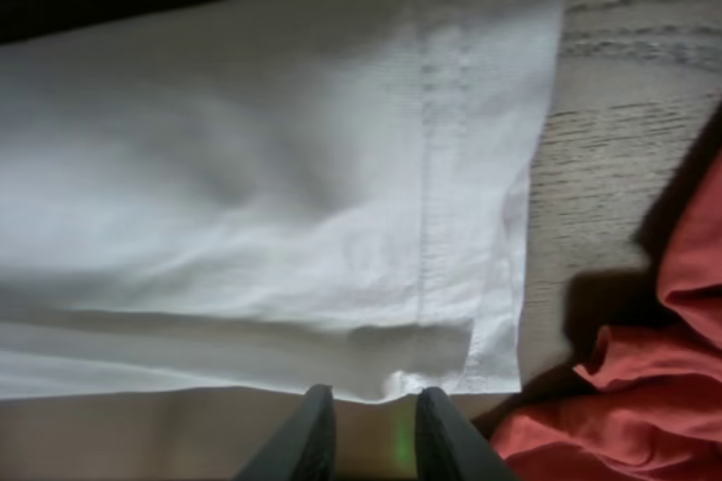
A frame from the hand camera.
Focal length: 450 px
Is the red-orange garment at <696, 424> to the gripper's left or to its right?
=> right
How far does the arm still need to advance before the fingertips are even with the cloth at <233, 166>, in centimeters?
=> 3.6
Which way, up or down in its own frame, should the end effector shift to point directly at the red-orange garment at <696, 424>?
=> down
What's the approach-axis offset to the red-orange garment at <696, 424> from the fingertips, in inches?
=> 2.0
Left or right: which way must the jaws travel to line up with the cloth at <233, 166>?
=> left
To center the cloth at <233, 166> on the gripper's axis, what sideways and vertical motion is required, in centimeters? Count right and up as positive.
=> -3.5, 4.3
